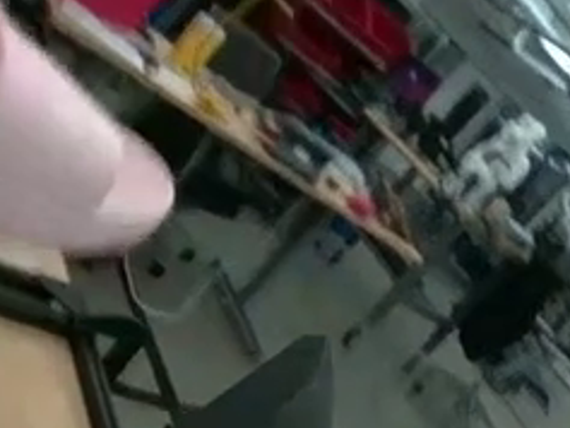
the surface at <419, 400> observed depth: 4.17m
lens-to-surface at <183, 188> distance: 3.06m
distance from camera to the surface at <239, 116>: 2.85m
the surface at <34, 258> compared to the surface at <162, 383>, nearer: the surface at <34, 258>
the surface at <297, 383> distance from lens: 0.09m
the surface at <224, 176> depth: 3.12m
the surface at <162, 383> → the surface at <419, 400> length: 1.94m
